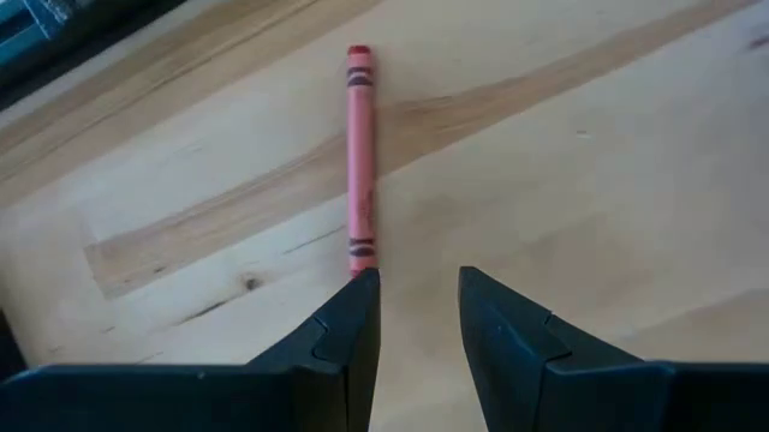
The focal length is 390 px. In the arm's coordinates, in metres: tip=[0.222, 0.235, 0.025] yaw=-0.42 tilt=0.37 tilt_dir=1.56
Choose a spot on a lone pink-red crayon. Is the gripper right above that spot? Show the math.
Lone pink-red crayon: at (358, 157)
Where the gripper would land: (429, 269)
Error right in the picture: about -0.025 m
Error up in the picture: about 0.040 m
Picture right, in the arm's axes = (cos(yaw), sin(yaw)) = (cos(-0.42), sin(-0.42)) = (0.913, -0.408)
Picture up, in the arm's axes = (-sin(yaw), cos(yaw)) = (0.408, 0.913)
Move = error right * picture right + error up * picture up = -0.025 * (0.913, -0.408) + 0.040 * (0.408, 0.913) = (-0.007, 0.047) m
New position = tip + move = (0.222, 0.235) + (-0.007, 0.047) = (0.215, 0.282) m
Distance to move = sqrt((-0.007)^2 + 0.047^2) = 0.048 m
Lined up (within 0.02 m)? 0.048 >= 0.02, so no
